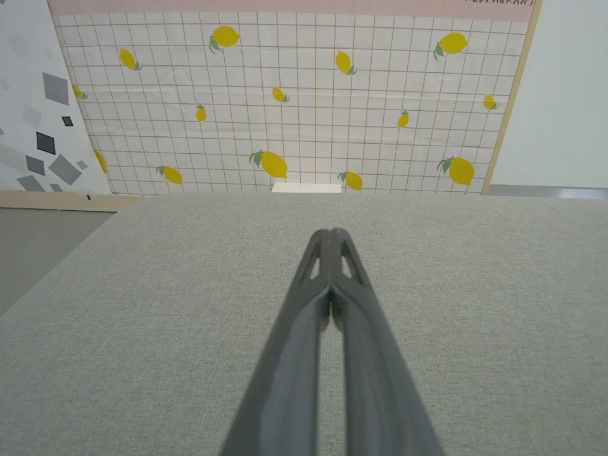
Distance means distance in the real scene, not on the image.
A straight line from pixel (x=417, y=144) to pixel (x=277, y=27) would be 0.507 m long.
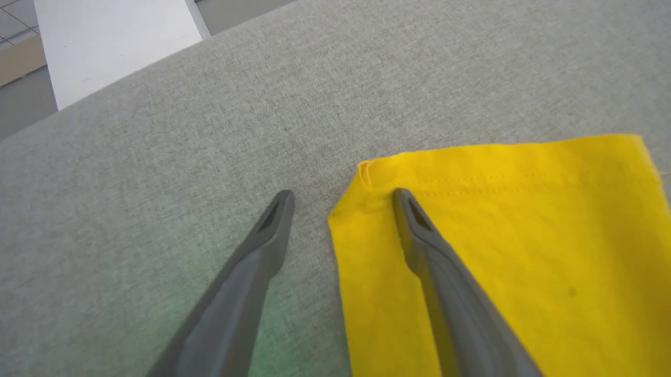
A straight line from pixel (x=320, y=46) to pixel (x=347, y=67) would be 0.019 m long.
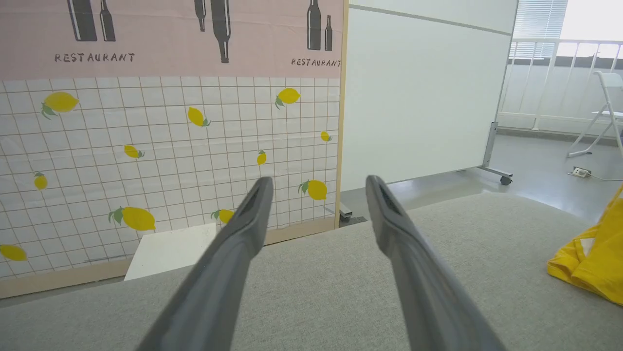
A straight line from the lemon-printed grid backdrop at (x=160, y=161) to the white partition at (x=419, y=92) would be 1.164 m long.
